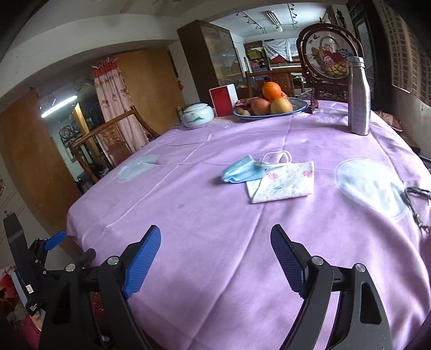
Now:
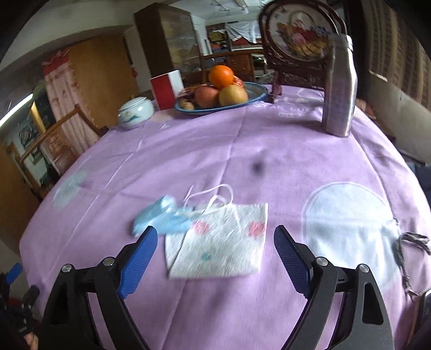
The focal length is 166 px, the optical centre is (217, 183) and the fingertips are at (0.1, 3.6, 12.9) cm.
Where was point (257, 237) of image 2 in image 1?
[309, 176]
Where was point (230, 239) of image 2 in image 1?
[292, 178]
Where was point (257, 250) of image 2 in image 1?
[310, 183]
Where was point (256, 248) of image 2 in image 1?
[309, 181]
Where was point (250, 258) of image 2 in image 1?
[307, 186]
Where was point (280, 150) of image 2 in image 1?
[319, 141]
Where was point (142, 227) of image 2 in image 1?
[230, 174]
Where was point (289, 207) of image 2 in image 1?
[327, 167]
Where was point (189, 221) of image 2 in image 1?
[264, 172]
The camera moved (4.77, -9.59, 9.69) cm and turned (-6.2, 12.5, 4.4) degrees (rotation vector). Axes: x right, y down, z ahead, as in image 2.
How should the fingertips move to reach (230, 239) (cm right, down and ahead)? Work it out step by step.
Match in image 1: (292, 178)
Lens distortion: small
Corrected for the turn = (292, 178) rotated by (6.2, -12.5, -4.4) degrees = (251, 157)
Disparity in y = 157 - 239 = -82 px
Pixels from centre = 157 - 183 = -26 px
Depth = (focal length * move down - pixels from centre * move ahead) / disparity = (166 * (-9.59) - (-26) * 9.69) / (-82) = (-1591.94 - (-251.94)) / (-82) = -1340 / (-82) = 16.3 cm
Right of the camera: about 1.4 cm
Down from the camera: about 5.7 cm
From the fingertips = (right, down, depth) - fingertips = (1.4, 5.7, 16.3) - (0.1, 3.6, 12.9) = (1.3, 2.1, 3.4) cm
If I closed now, would that point be between the fingertips? no
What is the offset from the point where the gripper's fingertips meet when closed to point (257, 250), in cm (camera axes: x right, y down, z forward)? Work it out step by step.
Match in image 1: (310, 183)
Lens distortion: too large to triangulate
Estimated depth: about 13.9 cm
Right of the camera: about 3.7 cm
Down from the camera: about 6.1 cm
From the fingertips = (right, down, depth) - fingertips = (3.7, 6.1, 13.9) - (0.1, 3.6, 12.9) = (3.6, 2.5, 1.0) cm
If I closed now, would that point be between the fingertips? no
